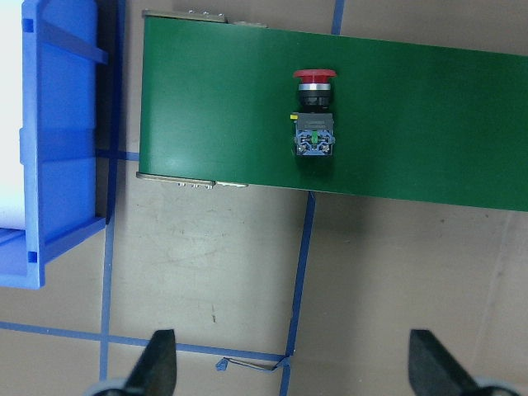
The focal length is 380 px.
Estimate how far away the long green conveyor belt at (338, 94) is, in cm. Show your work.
Physical size ≈ 14.8 cm
Opposite edges: (328, 191), (344, 37)
Size in the image = sqrt((344 - 328)^2 + (191 - 37)^2) = 155 px
Depth = focal length * physical size / size in the image = 380 * 14.8 / 155 = 36.3 cm
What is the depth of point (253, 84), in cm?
37.2
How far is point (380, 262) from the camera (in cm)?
47.2
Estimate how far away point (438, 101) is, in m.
0.374
